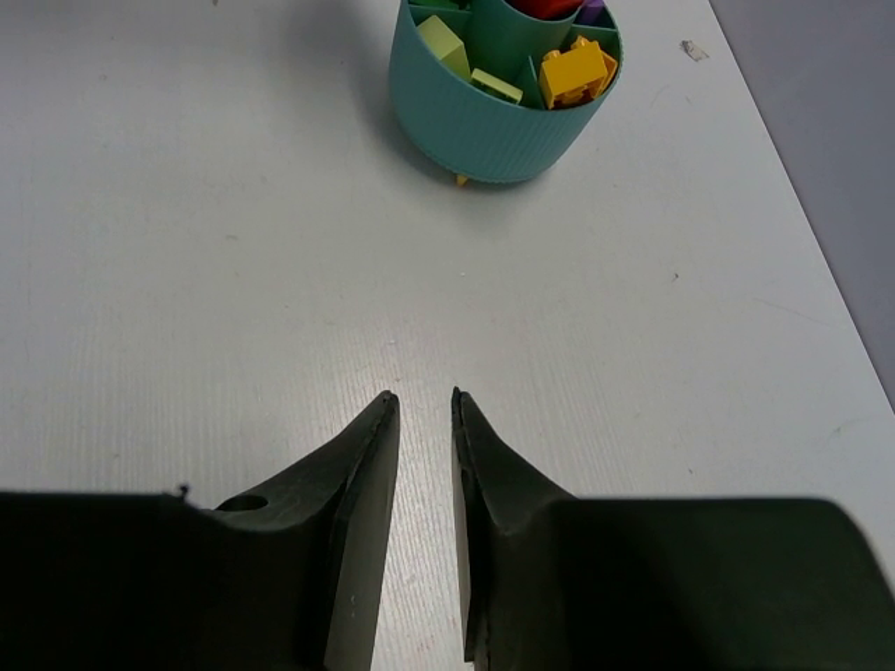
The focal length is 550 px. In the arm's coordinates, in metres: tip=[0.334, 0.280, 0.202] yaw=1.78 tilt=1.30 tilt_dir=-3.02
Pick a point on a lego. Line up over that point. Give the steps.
Lego: pixel (574, 77)
Going straight down, the gripper lands at: (343, 492)
Offset right in the picture: about 0.092 m
Offset up in the picture: about 0.206 m
Picture right, in the arm's axes = (cos(yaw), sin(yaw)) = (cos(1.78), sin(1.78)) = (-0.208, 0.978)
Picture up, in the arm's axes = (-sin(yaw), cos(yaw)) = (-0.978, -0.208)
Move = offset right * picture right + offset up * picture up = 0.092 * (-0.208, 0.978) + 0.206 * (-0.978, -0.208) = (-0.221, 0.047) m
Target = tip + move = (0.334, 0.280) + (-0.221, 0.047) = (0.113, 0.327) m
Distance to move = sqrt((-0.221)^2 + 0.047^2) = 0.226 m
Lined up to begin with (within 0.02 m)? 0.226 >= 0.02, so no
